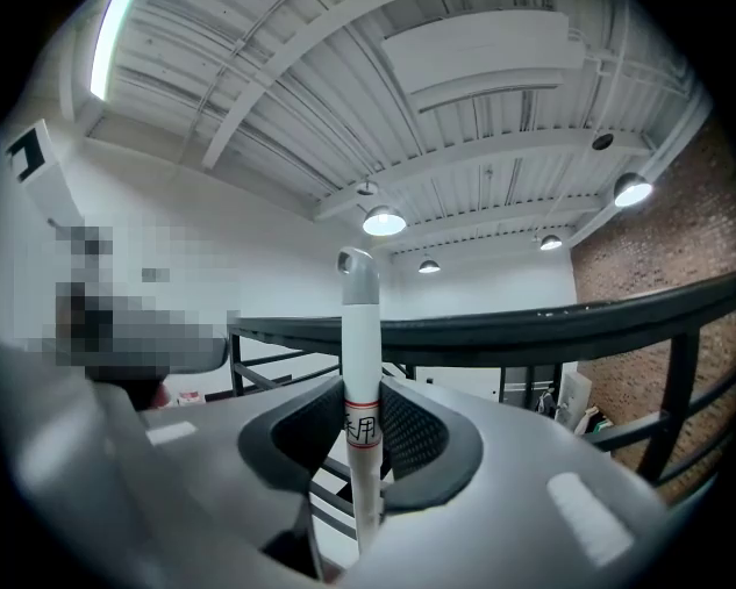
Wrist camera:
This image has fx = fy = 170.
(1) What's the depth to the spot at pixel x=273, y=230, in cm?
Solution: About 222.8 centimetres
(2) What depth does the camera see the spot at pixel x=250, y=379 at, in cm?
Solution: About 58.1 centimetres
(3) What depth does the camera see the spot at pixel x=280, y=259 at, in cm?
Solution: About 231.3 centimetres
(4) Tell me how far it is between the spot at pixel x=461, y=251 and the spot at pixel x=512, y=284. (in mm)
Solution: About 1734 millimetres
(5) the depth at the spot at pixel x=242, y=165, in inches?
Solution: About 68.4 inches
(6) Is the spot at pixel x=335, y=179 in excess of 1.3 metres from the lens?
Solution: Yes
